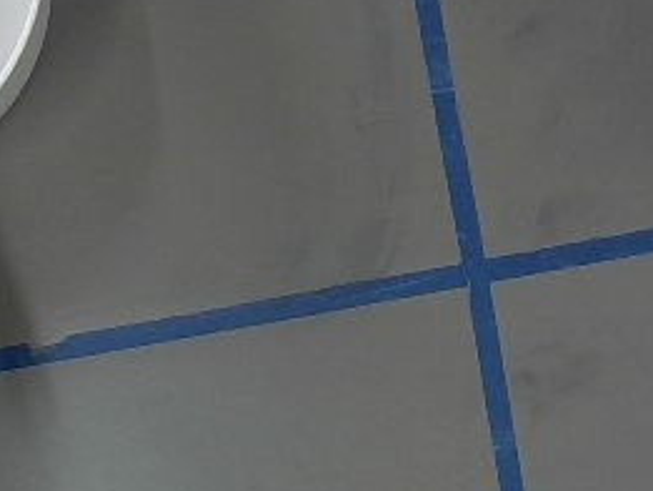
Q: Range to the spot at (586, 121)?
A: Approximately 0.49 m
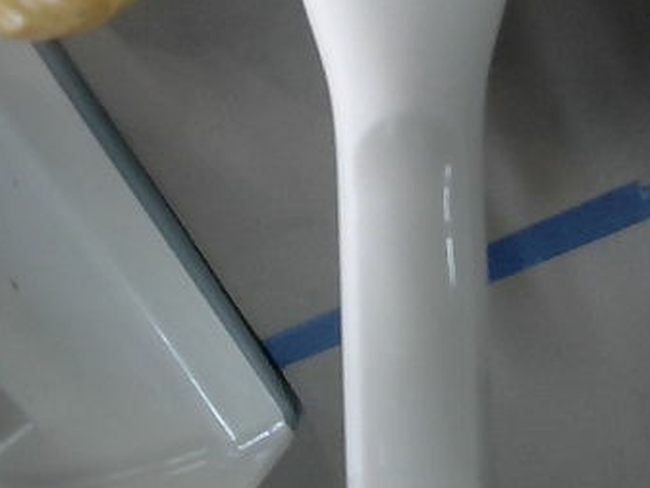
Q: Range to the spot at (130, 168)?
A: Approximately 0.22 m
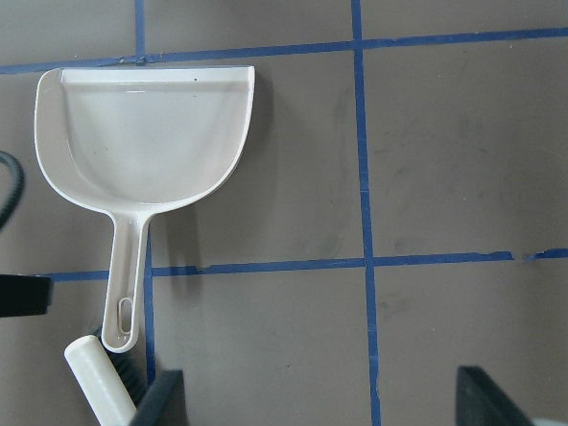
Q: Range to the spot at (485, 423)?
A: Approximately 0.12 m
